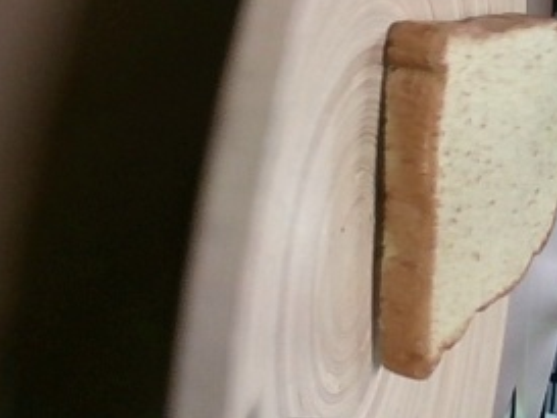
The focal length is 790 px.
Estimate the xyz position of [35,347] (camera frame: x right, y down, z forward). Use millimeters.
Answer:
(-43, 24, 141)

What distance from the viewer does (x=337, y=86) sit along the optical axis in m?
0.18

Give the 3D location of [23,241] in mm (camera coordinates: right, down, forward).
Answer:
(-43, 5, 134)

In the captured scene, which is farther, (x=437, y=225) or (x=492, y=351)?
(x=492, y=351)

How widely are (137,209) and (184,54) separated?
35 mm

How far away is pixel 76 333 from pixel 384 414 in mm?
128

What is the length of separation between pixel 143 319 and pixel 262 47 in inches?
3.15

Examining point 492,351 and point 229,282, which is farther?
point 492,351

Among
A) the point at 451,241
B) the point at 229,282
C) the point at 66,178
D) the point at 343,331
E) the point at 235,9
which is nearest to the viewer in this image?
the point at 229,282

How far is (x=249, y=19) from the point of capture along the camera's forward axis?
0.370ft

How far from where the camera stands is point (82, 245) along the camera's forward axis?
14.9 centimetres

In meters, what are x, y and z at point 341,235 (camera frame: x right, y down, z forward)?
(0.016, 0.007, 0.204)

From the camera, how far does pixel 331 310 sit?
203 mm

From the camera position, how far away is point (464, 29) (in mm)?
216

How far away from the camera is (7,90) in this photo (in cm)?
12.6

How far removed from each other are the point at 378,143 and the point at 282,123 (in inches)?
4.51

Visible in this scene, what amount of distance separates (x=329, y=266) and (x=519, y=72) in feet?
0.36

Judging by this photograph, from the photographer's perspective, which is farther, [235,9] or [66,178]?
[235,9]

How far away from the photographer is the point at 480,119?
23.8cm

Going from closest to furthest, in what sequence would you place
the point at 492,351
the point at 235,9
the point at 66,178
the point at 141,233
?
the point at 66,178 < the point at 141,233 < the point at 235,9 < the point at 492,351

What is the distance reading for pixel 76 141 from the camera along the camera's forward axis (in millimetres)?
142

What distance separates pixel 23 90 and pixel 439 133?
0.398 feet

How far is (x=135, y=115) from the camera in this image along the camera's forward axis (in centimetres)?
15.7
